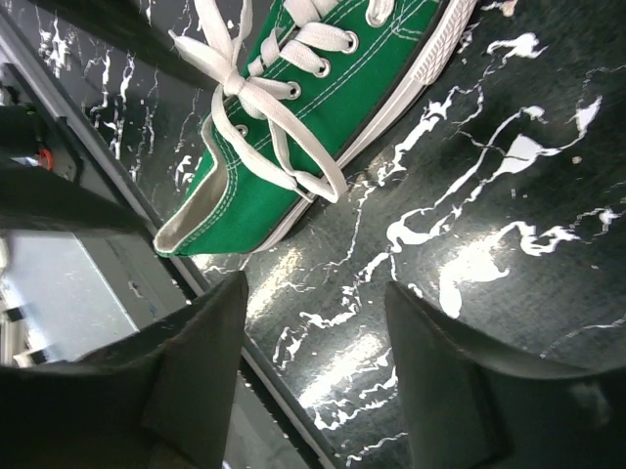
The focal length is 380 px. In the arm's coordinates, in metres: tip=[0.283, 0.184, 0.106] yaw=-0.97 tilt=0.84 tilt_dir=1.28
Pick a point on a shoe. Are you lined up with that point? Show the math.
Shoe: at (337, 67)
Spot straight below the gripper: (409, 237)
Gap right in the image ≈ -0.023 m
Gap up in the image ≈ 0.090 m
Image right, in the arm's axes = (cos(yaw), sin(yaw)) = (cos(-0.97), sin(-0.97)) = (0.565, -0.825)
Image up, in the arm's axes = (-sin(yaw), cos(yaw)) = (0.825, 0.565)
Move = gap right × image right + gap up × image up = -0.023 × (0.565, -0.825) + 0.090 × (0.825, 0.565) = (0.061, 0.070) m
Target = tip + move = (0.283, 0.184) + (0.061, 0.070) = (0.344, 0.254) m
Distance to move = √(0.061² + 0.070²) = 0.093 m
Lined up (within 0.02 m)? 0.093 ≥ 0.02, so no
